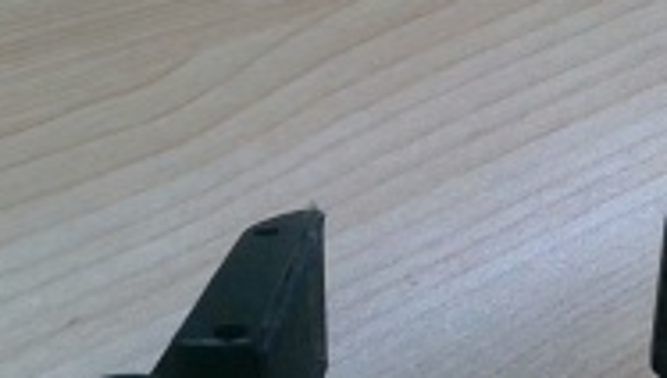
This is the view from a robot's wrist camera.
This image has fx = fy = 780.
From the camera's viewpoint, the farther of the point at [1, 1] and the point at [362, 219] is the point at [1, 1].
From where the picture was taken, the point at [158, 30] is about 188 mm away.
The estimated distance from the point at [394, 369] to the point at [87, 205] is 70 mm.
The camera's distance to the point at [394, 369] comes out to 136 mm.
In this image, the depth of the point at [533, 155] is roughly 161 mm.
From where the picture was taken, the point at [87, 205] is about 161 mm away.
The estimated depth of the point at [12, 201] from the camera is 162 mm.
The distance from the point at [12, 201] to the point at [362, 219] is 70 mm.
